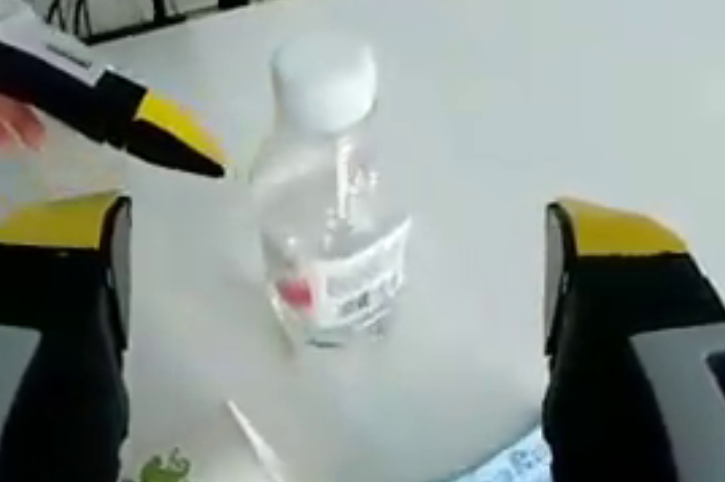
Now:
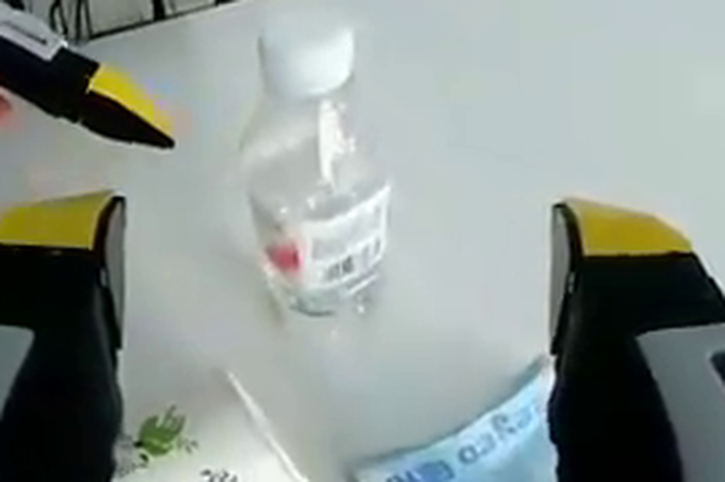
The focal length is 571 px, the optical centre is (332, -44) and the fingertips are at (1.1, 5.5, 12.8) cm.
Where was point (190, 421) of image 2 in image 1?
[195, 464]
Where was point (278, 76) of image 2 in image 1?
[298, 108]
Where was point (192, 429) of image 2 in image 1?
[198, 472]
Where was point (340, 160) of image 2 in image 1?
[358, 195]
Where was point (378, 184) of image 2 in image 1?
[397, 220]
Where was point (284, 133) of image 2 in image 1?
[297, 160]
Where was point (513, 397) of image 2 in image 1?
[532, 432]
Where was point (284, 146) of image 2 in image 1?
[297, 173]
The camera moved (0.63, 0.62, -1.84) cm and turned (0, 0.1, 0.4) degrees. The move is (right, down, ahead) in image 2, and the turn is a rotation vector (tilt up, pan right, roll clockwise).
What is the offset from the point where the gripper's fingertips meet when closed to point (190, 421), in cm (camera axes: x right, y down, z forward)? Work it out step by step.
In image 1: (195, 464)
Lens distortion: too large to triangulate
Depth by eye ~ 15.4 cm
Right of the camera ~ -5.3 cm
Down from the camera ~ 17.3 cm
Offset = (right, down, depth) - fingertips = (-5.3, 17.3, 15.4) - (1.1, 5.5, 12.8) = (-6.4, 11.8, 2.6) cm
Would the fingertips close on that exact spot? no
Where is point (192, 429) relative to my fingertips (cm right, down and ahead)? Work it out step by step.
In image 1: (198, 472)
Lens distortion: too large to triangulate
Depth by eye ~ 15.0 cm
Right of the camera ~ -5.1 cm
Down from the camera ~ 17.3 cm
Offset = (right, down, depth) - fingertips = (-5.1, 17.3, 15.0) - (1.1, 5.5, 12.8) = (-6.2, 11.8, 2.2) cm
Would the fingertips close on that exact spot? no
